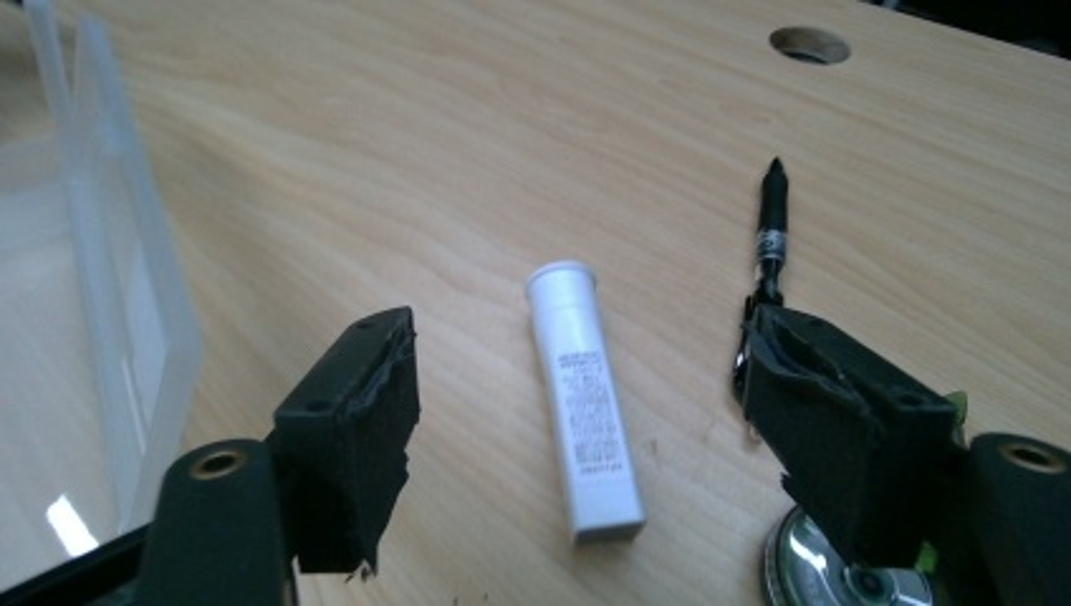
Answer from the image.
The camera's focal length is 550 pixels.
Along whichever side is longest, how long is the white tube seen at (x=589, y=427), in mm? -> 89 mm
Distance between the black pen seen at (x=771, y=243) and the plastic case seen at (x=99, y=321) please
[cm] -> 26 cm
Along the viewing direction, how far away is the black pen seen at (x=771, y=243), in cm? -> 22 cm
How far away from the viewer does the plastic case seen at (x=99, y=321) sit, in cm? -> 21 cm
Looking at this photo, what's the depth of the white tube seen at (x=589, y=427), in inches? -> 6 in
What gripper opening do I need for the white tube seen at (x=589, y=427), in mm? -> 19 mm
